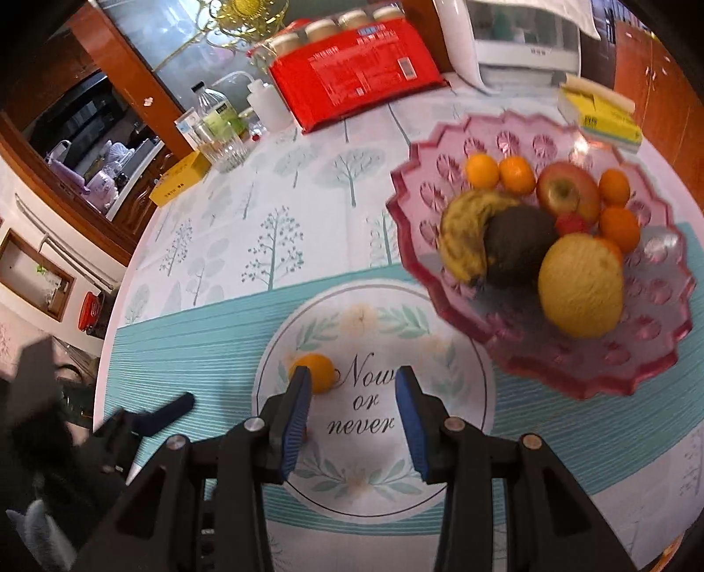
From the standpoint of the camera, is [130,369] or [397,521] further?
[130,369]

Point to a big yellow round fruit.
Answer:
(581, 291)

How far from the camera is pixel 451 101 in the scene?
34.5 centimetres

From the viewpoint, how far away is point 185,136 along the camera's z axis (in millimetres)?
507

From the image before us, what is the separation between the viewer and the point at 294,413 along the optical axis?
0.087m

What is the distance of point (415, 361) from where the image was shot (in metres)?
0.199

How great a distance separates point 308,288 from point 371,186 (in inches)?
5.71

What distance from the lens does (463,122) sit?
0.208m

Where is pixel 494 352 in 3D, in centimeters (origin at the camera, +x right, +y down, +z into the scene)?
(7.1, 2.5, 11.9)

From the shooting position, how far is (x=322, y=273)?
0.263m

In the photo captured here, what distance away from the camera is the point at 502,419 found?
15.8 cm

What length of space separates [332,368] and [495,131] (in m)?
0.279

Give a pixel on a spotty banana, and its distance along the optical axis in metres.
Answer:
[462,238], 0.156 metres

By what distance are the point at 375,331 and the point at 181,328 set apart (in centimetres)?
26.0

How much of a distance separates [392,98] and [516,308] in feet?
1.492

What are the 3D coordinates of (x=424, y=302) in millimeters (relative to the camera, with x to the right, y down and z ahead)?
(59, 0, 218)

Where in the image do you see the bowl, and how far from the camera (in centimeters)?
(506, 326), 14.3 centimeters

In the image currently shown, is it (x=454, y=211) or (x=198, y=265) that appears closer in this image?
(x=454, y=211)

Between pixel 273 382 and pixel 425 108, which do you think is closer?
pixel 273 382

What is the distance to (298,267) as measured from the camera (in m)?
0.278
